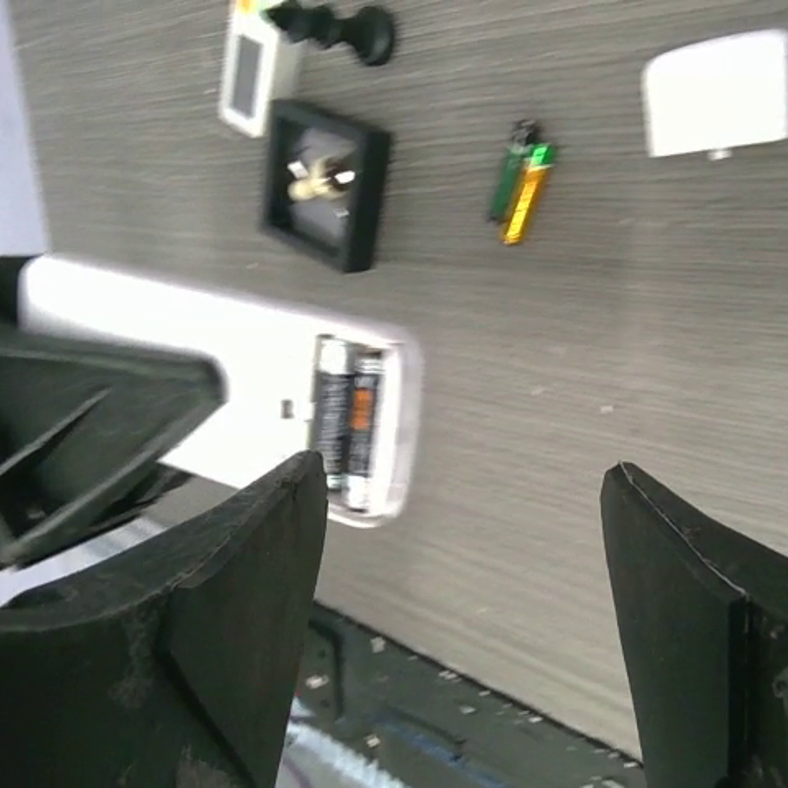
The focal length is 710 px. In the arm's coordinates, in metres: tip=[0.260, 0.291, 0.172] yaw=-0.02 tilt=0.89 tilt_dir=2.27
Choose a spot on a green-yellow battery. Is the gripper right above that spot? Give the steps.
Green-yellow battery: pixel (527, 132)
Spot straight below the gripper: (730, 359)
Offset right in the image ~ -0.085 m
Offset up in the image ~ 0.084 m
Image right, in the arm's axes = (cos(yaw), sin(yaw)) = (cos(-0.02), sin(-0.02)) = (1.000, -0.020)
Image up, in the arm's axes = (-sin(yaw), cos(yaw)) = (0.020, 1.000)
Move = offset right * image right + offset up * image up = -0.085 * (1.000, -0.020) + 0.084 * (0.020, 1.000) = (-0.083, 0.086) m
New position = tip + move = (0.260, 0.291) + (-0.083, 0.086) = (0.177, 0.377) m
Length of the move = sqrt((-0.083)**2 + 0.086**2) = 0.120 m
Lined up (within 0.02 m)? 0.120 >= 0.02, so no
